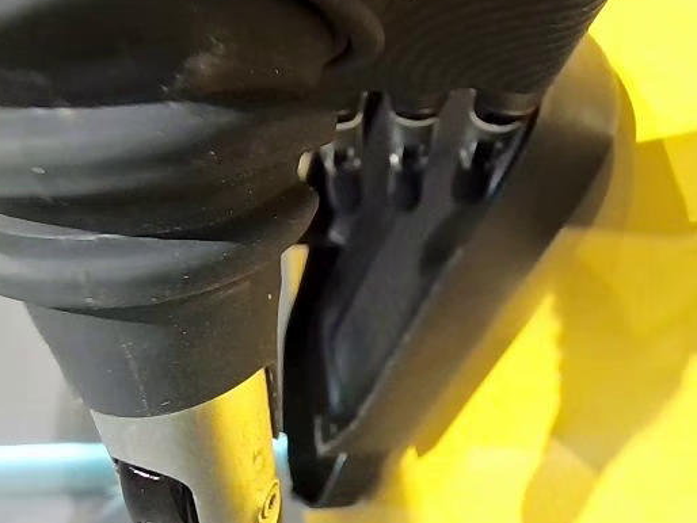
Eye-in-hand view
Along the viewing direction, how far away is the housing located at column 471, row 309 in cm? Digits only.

13.3

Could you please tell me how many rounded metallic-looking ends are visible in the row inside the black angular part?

Three

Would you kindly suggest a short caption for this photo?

Close-up of black mechanical parts against yellow

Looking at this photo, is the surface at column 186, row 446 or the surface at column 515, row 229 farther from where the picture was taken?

surface at column 515, row 229

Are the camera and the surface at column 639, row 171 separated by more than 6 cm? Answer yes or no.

Yes

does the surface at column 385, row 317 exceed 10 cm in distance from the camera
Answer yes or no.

Yes

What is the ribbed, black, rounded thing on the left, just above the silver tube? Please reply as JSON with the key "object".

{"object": "flexible bellows-like sleeve"}

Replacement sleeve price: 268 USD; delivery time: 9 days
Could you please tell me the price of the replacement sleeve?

268 USD

